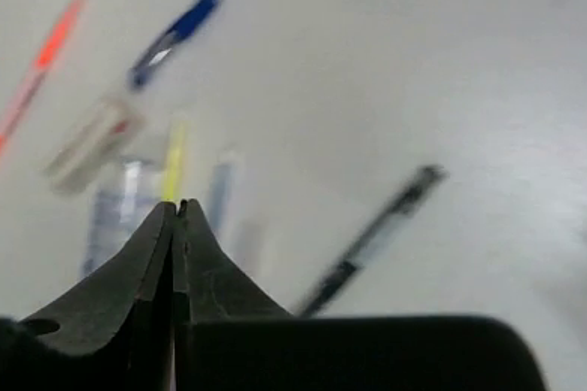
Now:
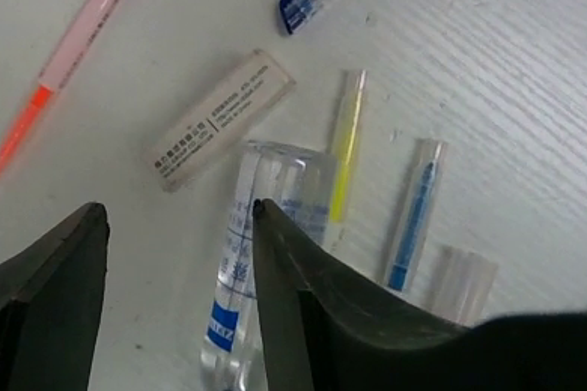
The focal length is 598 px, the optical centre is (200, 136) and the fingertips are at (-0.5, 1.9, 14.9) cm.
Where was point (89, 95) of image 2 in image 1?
[27, 140]
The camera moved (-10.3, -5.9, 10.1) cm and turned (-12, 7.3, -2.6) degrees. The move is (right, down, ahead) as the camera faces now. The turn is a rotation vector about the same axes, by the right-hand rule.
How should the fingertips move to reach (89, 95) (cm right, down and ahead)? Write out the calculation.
Match in image 1: (27, 140)
Lens distortion: small
Corrected for the turn = (27, 140) rotated by (12, -7.3, 2.6) degrees = (-62, 0)
Disparity in x = -62 - 89 = -151 px
Pixels from centre = -62 - 200 = -262 px
Depth = (focal length · move right - pixels from centre · move ahead) / disparity = (598 · (-10.3) - (-262) · 10.1) / (-151) = (-6159.4 - (-2646.2)) / (-151) = -3513.2 / (-151) = 23.3 cm
Right of the camera = (x - centre x) · depth / focal length = (89 - 200) · 23.3 / 598 = -4.3 cm
Down from the camera = (y - centre y) · depth / focal length = (95 - 136) · 23.3 / 598 = -1.6 cm
From the fingertips = (right, down, depth) - fingertips = (-4.3, -1.6, 23.3) - (-0.5, 1.9, 14.9) = (-3.8, -3.5, 8.4) cm
Between the fingers? no
